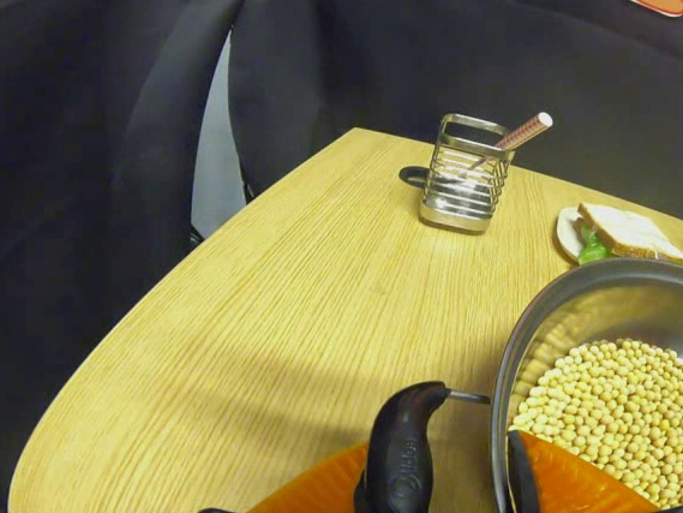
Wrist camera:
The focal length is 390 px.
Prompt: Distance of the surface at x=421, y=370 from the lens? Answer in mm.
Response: 218 mm

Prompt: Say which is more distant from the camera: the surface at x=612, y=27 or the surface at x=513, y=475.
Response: The surface at x=612, y=27

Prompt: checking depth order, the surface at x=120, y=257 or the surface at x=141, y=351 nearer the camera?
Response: The surface at x=141, y=351

